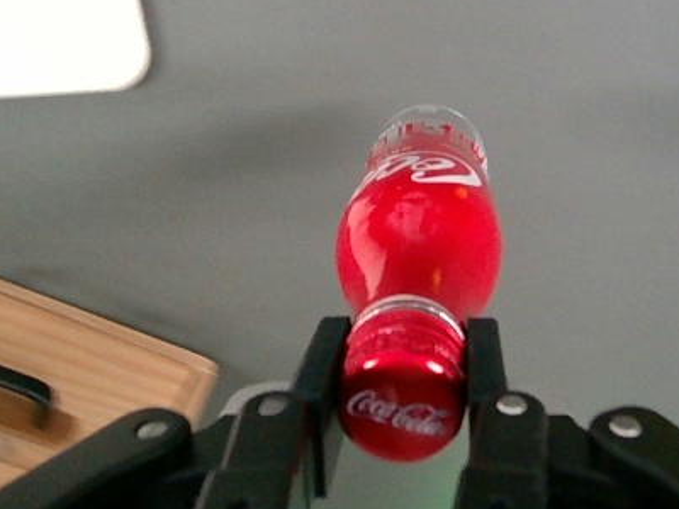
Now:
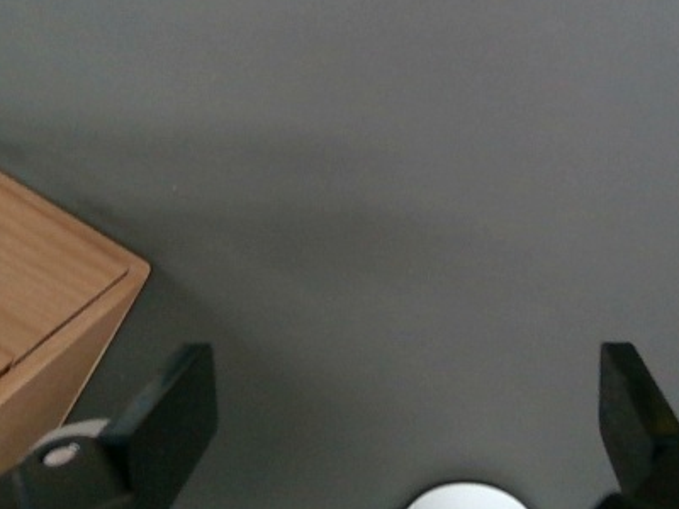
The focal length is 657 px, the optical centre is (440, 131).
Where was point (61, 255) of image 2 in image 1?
[131, 374]
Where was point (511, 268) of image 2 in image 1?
[560, 312]
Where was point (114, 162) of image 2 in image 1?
[162, 271]
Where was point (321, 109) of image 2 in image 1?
hidden
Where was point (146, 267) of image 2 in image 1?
[214, 366]
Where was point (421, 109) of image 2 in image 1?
hidden
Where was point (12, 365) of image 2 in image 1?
hidden
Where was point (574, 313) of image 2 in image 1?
[621, 341]
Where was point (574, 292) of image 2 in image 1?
[619, 324]
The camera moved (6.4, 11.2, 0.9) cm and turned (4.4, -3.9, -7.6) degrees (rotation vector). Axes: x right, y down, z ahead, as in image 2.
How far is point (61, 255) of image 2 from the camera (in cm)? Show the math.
Same point in image 1: (131, 374)
Lens distortion: small
Corrected for the turn = (131, 374) rotated by (-4.4, 3.9, 7.6) degrees = (144, 384)
Shift in y = 384 - 255 = 129 px
Pixels from centre = 384 - 131 = 253 px
Depth = (focal length * move down - pixels from centre * move ahead) / shift = (657 * 11.2 - 253 * 0.9) / 129 = (7358.4 - 227.7) / 129 = 7130.7 / 129 = 55.3 cm
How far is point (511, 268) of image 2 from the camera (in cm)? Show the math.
Same point in image 1: (560, 312)
Lens distortion: small
Corrected for the turn = (560, 312) rotated by (-4.4, 3.9, 7.6) degrees = (581, 388)
Shift in y = 388 - 268 = 120 px
Pixels from centre = 388 - 131 = 257 px
Depth = (focal length * move down - pixels from centre * move ahead) / shift = (657 * 11.2 - 257 * 0.9) / 120 = (7358.4 - 231.3) / 120 = 7127.1 / 120 = 59.4 cm
